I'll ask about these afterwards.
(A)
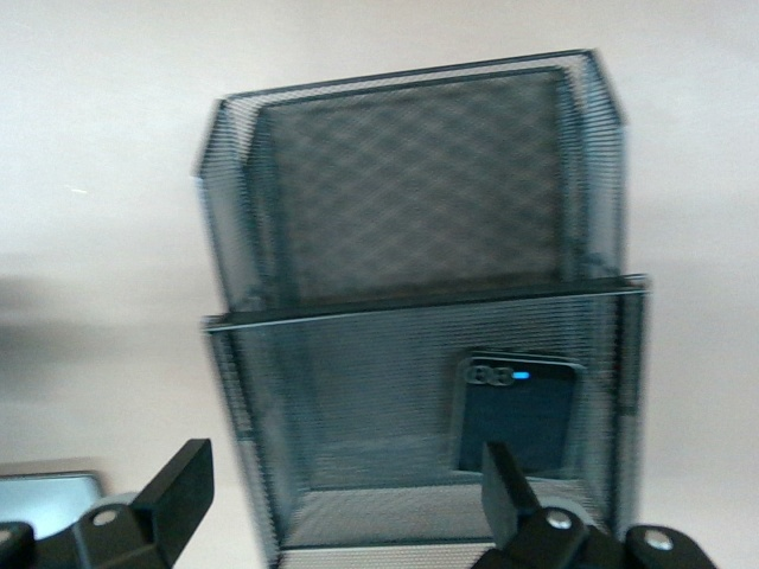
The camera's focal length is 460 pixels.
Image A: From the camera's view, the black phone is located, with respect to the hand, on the right.
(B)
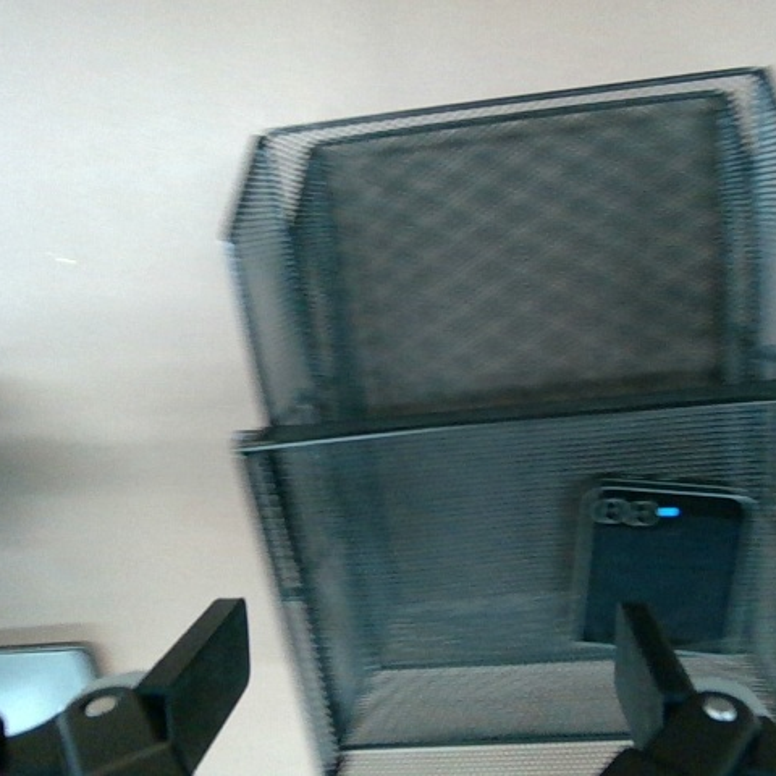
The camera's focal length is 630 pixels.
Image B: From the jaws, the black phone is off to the right as seen in the photo.
